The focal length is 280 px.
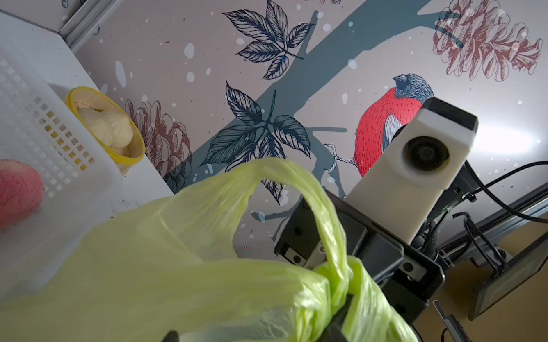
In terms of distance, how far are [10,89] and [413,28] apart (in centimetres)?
78.0

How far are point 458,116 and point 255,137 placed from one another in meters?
0.60

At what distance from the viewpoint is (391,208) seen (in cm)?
19.0

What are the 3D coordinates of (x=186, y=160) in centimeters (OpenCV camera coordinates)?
(-25.1, -2.7, 76.6)

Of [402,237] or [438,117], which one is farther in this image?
[402,237]

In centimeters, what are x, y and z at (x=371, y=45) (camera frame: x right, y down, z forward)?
(22.8, -28.1, 70.1)

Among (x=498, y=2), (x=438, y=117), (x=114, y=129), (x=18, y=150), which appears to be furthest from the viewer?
(x=498, y=2)

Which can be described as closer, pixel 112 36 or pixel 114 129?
pixel 114 129

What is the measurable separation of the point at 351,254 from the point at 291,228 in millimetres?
59

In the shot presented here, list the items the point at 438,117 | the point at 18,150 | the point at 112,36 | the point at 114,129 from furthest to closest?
the point at 112,36 > the point at 114,129 > the point at 18,150 > the point at 438,117

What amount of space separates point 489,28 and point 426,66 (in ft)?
0.47

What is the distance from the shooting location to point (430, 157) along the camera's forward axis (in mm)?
161

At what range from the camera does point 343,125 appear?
733 mm

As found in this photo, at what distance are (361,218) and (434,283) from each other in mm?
59

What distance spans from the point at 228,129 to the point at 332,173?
30.1cm

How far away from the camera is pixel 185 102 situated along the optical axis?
0.74 m

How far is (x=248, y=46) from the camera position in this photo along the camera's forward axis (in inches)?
28.05

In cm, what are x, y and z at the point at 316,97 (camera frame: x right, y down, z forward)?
(10.4, -17.3, 72.5)

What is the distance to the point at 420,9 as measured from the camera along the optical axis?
2.248 ft

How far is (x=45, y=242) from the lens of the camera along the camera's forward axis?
0.742 feet

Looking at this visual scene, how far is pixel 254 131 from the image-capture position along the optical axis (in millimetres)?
745

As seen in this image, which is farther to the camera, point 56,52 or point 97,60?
point 97,60

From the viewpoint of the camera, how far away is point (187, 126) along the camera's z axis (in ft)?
2.46
